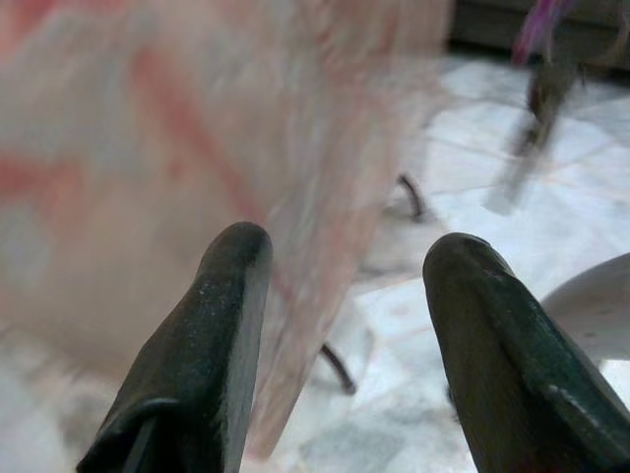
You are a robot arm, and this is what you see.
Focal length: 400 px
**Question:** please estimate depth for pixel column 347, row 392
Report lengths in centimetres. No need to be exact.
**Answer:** 78 centimetres

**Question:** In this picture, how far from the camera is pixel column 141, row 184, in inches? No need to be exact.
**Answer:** 8 inches

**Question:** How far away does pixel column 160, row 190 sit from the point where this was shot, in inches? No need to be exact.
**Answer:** 8 inches

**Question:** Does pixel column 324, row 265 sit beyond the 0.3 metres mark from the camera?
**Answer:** yes

